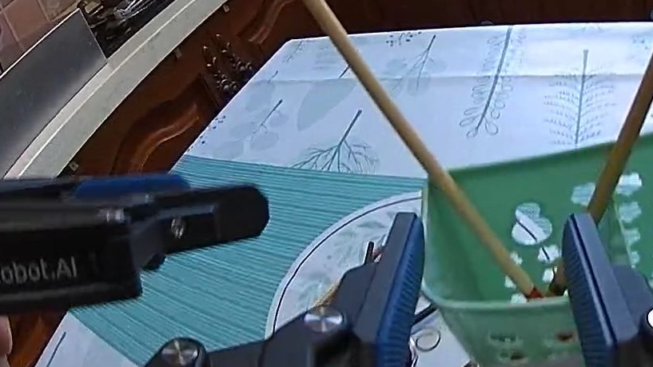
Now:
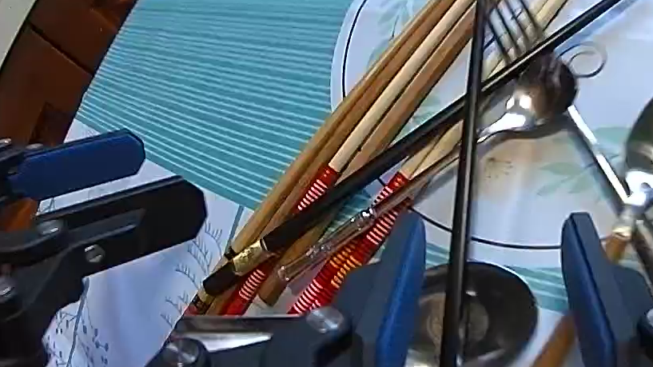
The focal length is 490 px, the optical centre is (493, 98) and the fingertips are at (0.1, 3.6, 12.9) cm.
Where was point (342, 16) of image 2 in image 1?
[274, 289]
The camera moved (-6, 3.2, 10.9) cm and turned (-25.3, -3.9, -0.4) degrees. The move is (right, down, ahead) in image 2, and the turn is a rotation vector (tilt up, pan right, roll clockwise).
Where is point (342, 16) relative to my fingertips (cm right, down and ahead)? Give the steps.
Same point in image 1: (274, 289)
Lens distortion: too large to triangulate
Depth ~ 25.2 cm
Right of the camera ~ -8.1 cm
Down from the camera ~ -4.4 cm
From the fingertips = (right, down, depth) - fingertips = (-8.1, -4.4, 25.2) - (0.1, 3.6, 12.9) = (-8.2, -8.0, 12.3) cm
Between the fingers? no
